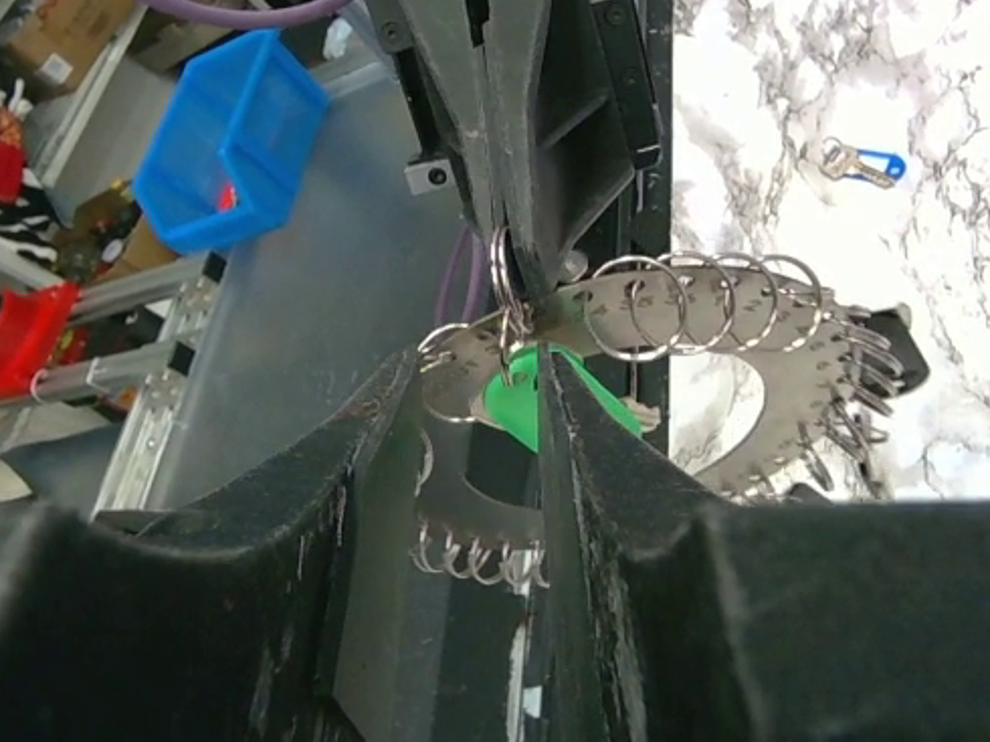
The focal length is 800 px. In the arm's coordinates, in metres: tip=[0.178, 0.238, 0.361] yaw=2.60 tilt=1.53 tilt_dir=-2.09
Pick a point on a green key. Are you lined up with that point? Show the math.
Green key: pixel (510, 403)
Spot straight below the gripper: (860, 671)
Offset right in the picture ≈ -0.008 m
Offset up in the picture ≈ 0.005 m
Picture right, in the arm's axes = (cos(yaw), sin(yaw)) = (cos(2.60), sin(2.60)) = (-0.857, 0.516)
Picture up, in the arm's axes = (-sin(yaw), cos(yaw)) = (-0.516, -0.857)
Move = offset right × picture right + offset up × picture up = -0.008 × (-0.857, 0.516) + 0.005 × (-0.516, -0.857) = (0.004, -0.008) m
Goal = tip + move = (0.178, 0.238) + (0.004, -0.008) = (0.182, 0.230) m
Length of the move = √(0.004² + (-0.008)²) = 0.009 m
Lined up (within 0.02 m)? 0.009 < 0.02, so yes
